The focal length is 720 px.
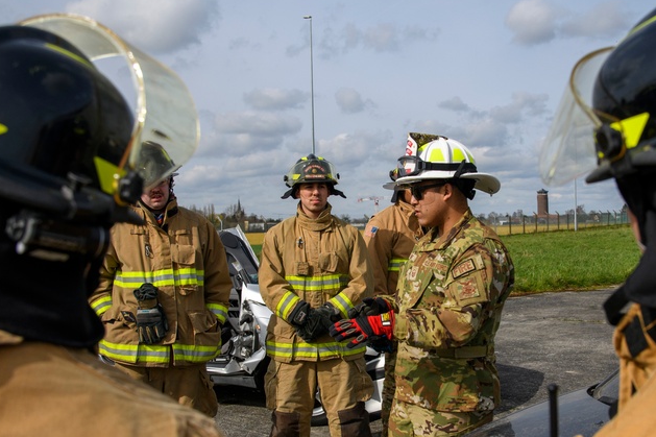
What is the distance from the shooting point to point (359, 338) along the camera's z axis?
4815mm

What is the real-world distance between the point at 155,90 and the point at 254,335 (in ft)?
17.0

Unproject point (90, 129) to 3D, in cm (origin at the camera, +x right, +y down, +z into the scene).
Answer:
(-43, -16, 131)

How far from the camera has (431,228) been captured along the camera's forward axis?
426cm

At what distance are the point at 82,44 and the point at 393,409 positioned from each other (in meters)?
3.00

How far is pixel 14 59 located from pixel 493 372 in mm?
3317

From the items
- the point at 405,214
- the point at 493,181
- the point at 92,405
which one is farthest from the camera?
the point at 405,214

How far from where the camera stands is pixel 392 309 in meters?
5.18

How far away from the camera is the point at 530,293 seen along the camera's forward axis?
15.1 metres

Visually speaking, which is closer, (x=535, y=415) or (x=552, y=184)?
(x=552, y=184)

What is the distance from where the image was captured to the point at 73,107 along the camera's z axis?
1.27m

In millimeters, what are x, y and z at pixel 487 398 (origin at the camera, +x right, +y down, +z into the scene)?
(861, 976, 3920)

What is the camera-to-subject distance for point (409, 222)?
6.41 meters

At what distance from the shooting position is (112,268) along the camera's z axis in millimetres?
4859

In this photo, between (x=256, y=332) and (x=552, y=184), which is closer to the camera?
(x=552, y=184)

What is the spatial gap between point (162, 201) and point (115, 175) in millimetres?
3559

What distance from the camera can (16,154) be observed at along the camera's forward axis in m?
1.18

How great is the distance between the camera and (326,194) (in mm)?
5591

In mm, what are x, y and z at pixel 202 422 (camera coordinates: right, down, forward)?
(-207, 337, 1187)

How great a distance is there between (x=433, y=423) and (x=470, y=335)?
532mm

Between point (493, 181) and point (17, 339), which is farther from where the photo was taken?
point (493, 181)

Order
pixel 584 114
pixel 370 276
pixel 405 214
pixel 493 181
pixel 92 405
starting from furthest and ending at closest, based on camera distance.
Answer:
pixel 405 214 → pixel 370 276 → pixel 493 181 → pixel 584 114 → pixel 92 405

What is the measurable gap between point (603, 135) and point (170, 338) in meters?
3.69
